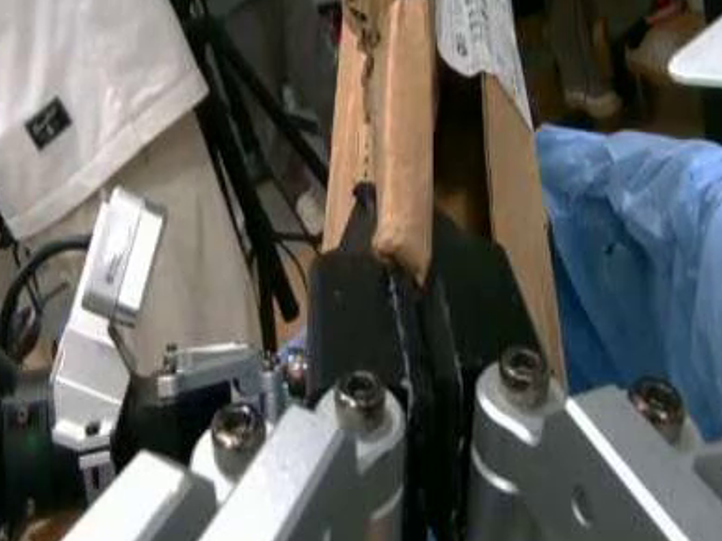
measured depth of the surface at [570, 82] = 207 centimetres
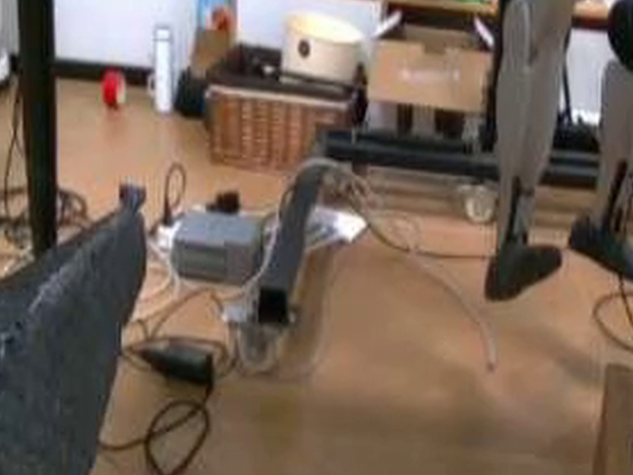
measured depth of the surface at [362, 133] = 204 centimetres
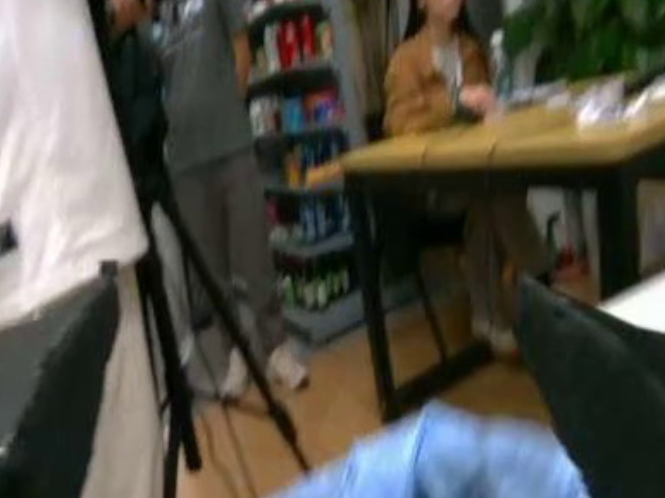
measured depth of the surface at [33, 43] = 66 centimetres
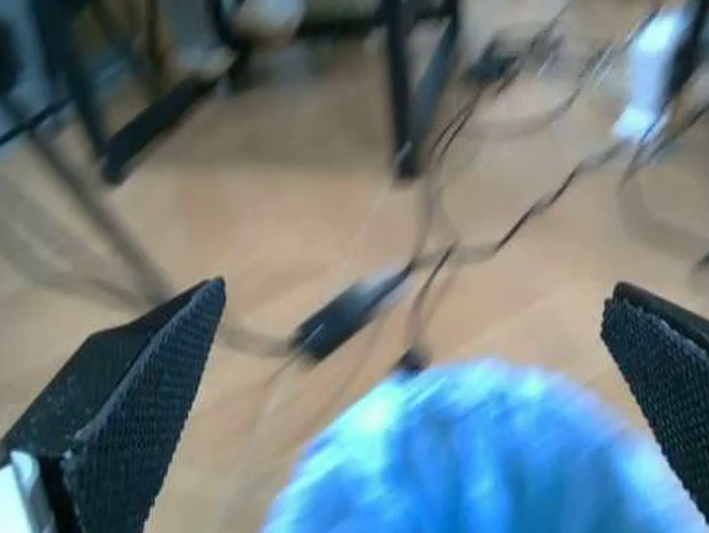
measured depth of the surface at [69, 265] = 110 centimetres
